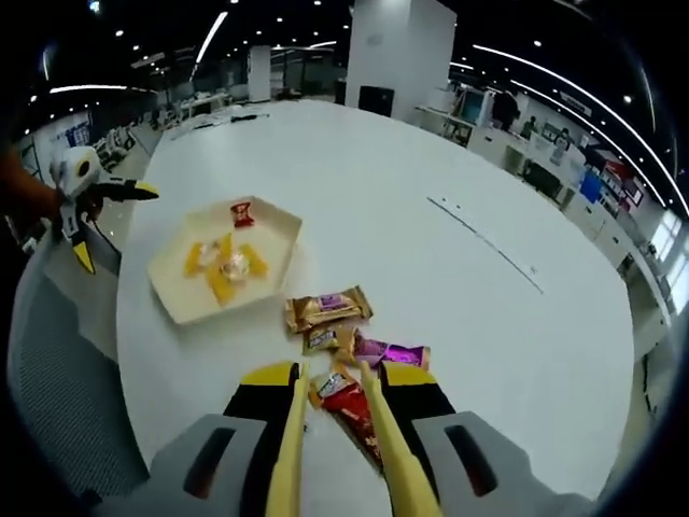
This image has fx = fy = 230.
Input: Let me know the depth of the point at x=335, y=124. No need to be exact. Say it as you would aloud.
Output: Eighty-three centimetres
Input: What's the distance to the point at x=304, y=307 from the camera position? No need to be exact. Say it as you would aloud.
Output: Twenty-two centimetres
Input: Work out how far the point at x=292, y=218 is from the camera's viewpoint. No need to be exact. Say it as you would aloud.
Output: Twenty-nine centimetres
Input: what's the gap in depth from the point at x=418, y=441 to the point at x=405, y=75
No need to be exact. Say it as you would aloud.
Output: One hundred eighty-seven centimetres
Input: How distant is the point at x=418, y=441 from the point at x=324, y=109? No need to be exact. Say it as you would aloud.
Output: One hundred forty-six centimetres
Input: Looking at this photo, what's the depth of the point at x=324, y=109? No need to be exact. Say it as you would aloud.
Output: One hundred fourteen centimetres
Input: how far apart the point at x=304, y=307 and the point at x=304, y=385
No need to be exact. Say it as you would aloud.
Output: Thirteen centimetres
